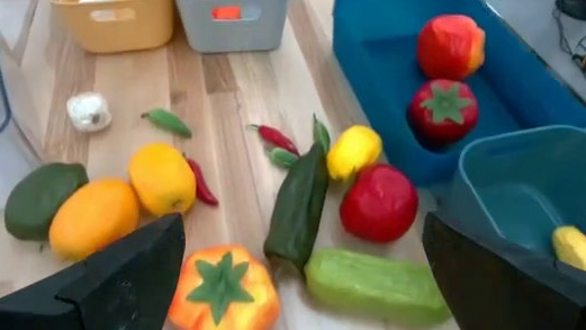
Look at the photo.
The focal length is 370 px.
Guess how far the spot at (x=60, y=185) is from the lens. Use m. Return JSON.

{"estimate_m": 0.300}

Estimate the real-world distance between the spot at (x=462, y=192) and the spot at (x=543, y=135). Use m. Return JSON.

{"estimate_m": 0.108}

Please compare the spot at (x=567, y=1) and the spot at (x=213, y=132) and say which is nearer to the camera. Return JSON.

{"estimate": "spot at (x=213, y=132)"}

Could you estimate how far the spot at (x=543, y=135) is from the camera? Use m. Return JSON.

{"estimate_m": 0.341}

How far are the spot at (x=453, y=90) and the spot at (x=567, y=1) from each other? Use m. Return JSON.

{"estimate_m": 2.627}

